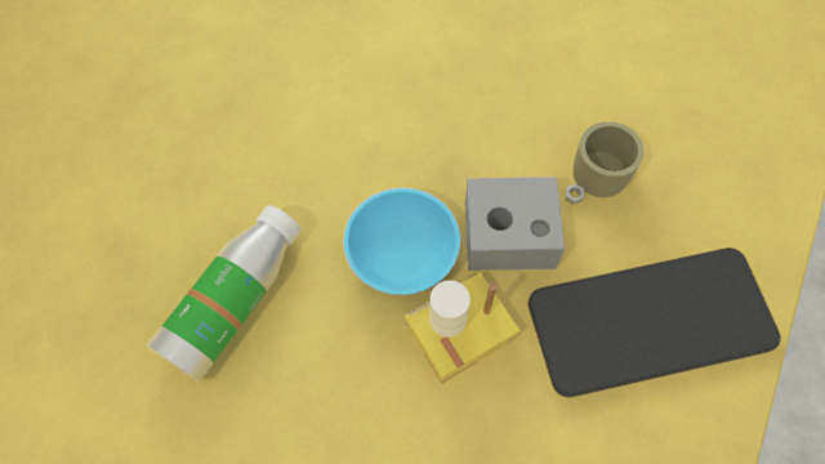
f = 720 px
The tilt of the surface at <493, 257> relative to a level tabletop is 90 degrees.
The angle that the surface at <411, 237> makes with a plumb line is 90 degrees.
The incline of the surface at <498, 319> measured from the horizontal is 1 degree.
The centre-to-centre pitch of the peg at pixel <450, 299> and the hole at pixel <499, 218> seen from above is 8 cm.
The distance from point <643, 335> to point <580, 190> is 12 cm.
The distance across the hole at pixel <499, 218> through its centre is 2 cm.
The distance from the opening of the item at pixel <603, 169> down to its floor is 3 cm.
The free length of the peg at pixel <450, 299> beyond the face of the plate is 4 cm.
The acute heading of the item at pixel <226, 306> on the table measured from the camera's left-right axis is 58 degrees.
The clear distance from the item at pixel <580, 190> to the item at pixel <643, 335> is 6 cm.
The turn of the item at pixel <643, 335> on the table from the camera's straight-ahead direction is 79 degrees.
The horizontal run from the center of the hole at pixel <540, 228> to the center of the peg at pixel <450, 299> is 9 cm.
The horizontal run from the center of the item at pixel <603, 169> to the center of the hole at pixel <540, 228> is 9 cm.
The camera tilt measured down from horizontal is 65 degrees.
